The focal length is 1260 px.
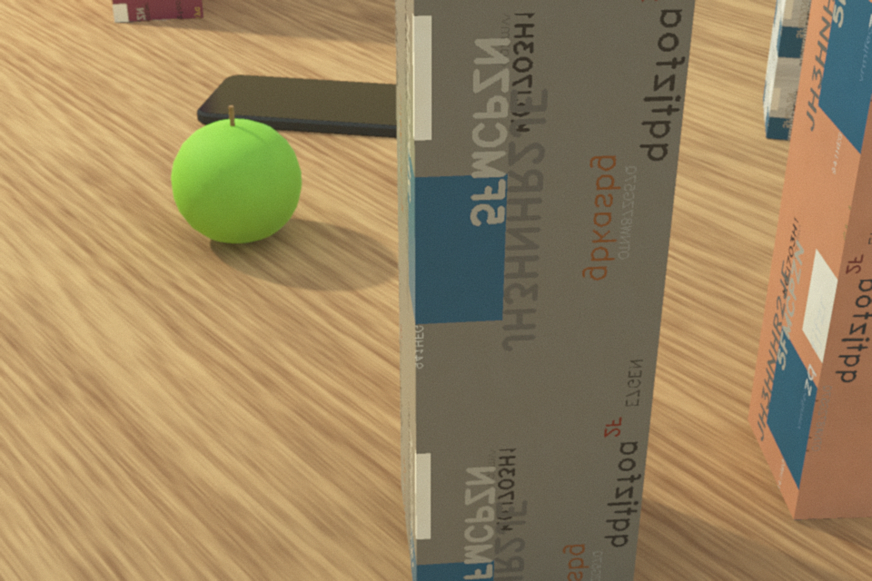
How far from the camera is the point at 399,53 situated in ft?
1.21

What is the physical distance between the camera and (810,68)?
1.383ft

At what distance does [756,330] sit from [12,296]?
0.34m

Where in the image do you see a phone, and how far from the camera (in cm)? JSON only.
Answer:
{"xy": [305, 104], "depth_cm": 78.2}

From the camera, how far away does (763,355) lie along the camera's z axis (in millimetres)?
480

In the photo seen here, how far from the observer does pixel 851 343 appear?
1.356ft

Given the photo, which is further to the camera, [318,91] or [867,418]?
[318,91]

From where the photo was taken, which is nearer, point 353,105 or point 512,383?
point 512,383

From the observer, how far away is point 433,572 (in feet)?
1.31

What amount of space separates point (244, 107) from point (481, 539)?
0.45 m

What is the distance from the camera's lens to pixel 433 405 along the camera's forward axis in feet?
1.20

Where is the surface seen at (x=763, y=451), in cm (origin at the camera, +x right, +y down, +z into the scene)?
(12.6, 6.2, 48.3)

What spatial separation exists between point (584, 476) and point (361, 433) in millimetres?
132

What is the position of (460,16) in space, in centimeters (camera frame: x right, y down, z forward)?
(0.6, -6.8, 31.1)

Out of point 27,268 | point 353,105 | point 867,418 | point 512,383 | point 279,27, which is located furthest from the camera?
point 279,27

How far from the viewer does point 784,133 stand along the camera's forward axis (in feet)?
2.47

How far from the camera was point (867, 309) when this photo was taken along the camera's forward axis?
0.41m

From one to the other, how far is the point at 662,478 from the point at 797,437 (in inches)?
2.14
